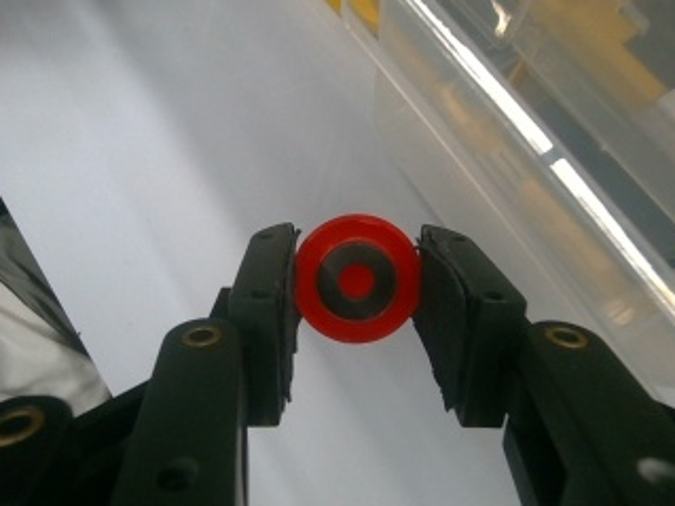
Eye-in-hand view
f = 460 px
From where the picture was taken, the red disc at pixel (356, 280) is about 9 cm away.
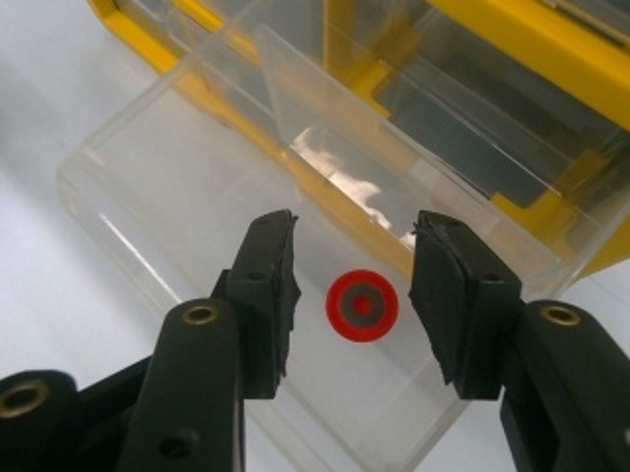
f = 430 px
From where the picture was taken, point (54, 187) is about 33 cm away.
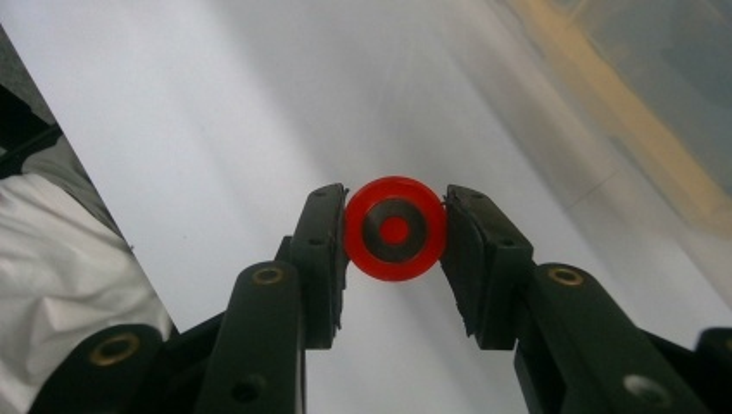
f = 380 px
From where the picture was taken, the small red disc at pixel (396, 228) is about 9 cm away.
